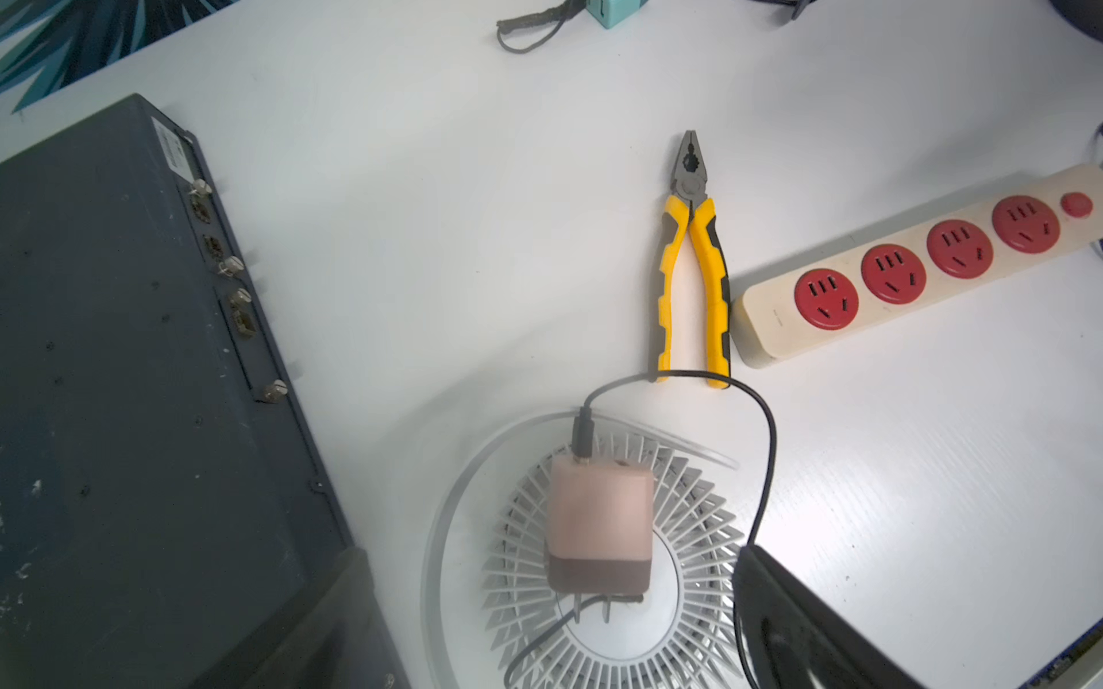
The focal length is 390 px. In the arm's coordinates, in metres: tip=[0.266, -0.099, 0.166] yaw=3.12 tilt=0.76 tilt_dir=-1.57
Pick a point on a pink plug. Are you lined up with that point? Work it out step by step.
Pink plug: at (597, 513)
Where the gripper would land if lowered straight down: (554, 526)
Error right in the image ≈ 0.017 m
Error up in the image ≈ 0.004 m
Image right, in the arm's axes = (cos(yaw), sin(yaw)) = (cos(3.12), sin(3.12)) = (-1.000, 0.022)
Image up, in the arm's axes = (-sin(yaw), cos(yaw)) = (-0.022, -1.000)
Move = error right · image right + error up · image up = 0.017 · (-1.000, 0.022) + 0.004 · (-0.022, -1.000) = (-0.017, -0.004) m
Target = tip + move = (0.266, -0.099) + (-0.017, -0.004) = (0.249, -0.103) m
Distance to move = √((-0.017)² + (-0.004)²) = 0.017 m
Lined up (within 0.02 m)? 0.017 < 0.02, so yes
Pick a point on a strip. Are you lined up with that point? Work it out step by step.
Strip: at (913, 268)
Where the gripper would land if lowered straight down: (554, 526)
Error right in the image ≈ 0.220 m
Error up in the image ≈ 0.130 m
Image right, in the arm's axes = (cos(yaw), sin(yaw)) = (cos(3.12), sin(3.12)) = (-1.000, 0.022)
Image up, in the arm's axes = (-sin(yaw), cos(yaw)) = (-0.022, -1.000)
Move = error right · image right + error up · image up = 0.220 · (-1.000, 0.022) + 0.130 · (-0.022, -1.000) = (-0.223, -0.125) m
Target = tip + move = (0.266, -0.099) + (-0.223, -0.125) = (0.043, -0.224) m
Distance to move = √((-0.223)² + (-0.125)²) = 0.256 m
Lined up (within 0.02 m)? 0.256 ≥ 0.02, so no
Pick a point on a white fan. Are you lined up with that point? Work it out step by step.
White fan: at (693, 537)
Where the gripper would land if lowered straight down: (554, 526)
Error right in the image ≈ 0.064 m
Error up in the image ≈ -0.009 m
Image right, in the arm's axes = (cos(yaw), sin(yaw)) = (cos(3.12), sin(3.12)) = (-1.000, 0.022)
Image up, in the arm's axes = (-sin(yaw), cos(yaw)) = (-0.022, -1.000)
Move = error right · image right + error up · image up = 0.064 · (-1.000, 0.022) + (-0.009) · (-0.022, -1.000) = (-0.064, 0.010) m
Target = tip + move = (0.266, -0.099) + (-0.064, 0.010) = (0.202, -0.089) m
Distance to move = √((-0.064)² + 0.010²) = 0.065 m
Lined up (within 0.02 m)? 0.065 ≥ 0.02, so no
